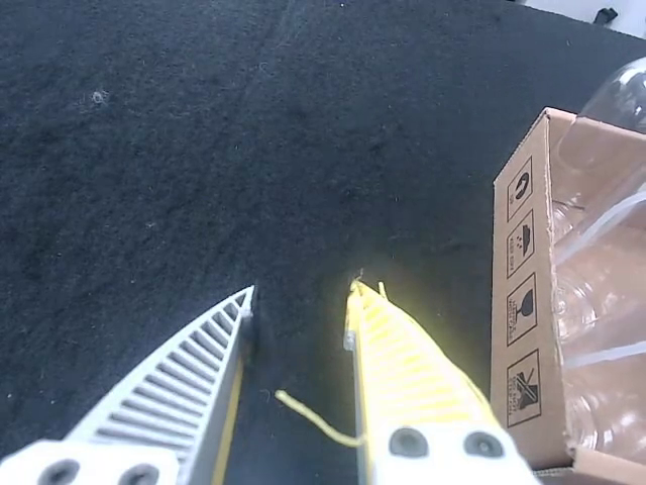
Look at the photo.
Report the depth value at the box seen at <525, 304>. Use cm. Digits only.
15.6
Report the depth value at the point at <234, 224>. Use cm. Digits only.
19.7
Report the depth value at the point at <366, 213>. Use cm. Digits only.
20.6
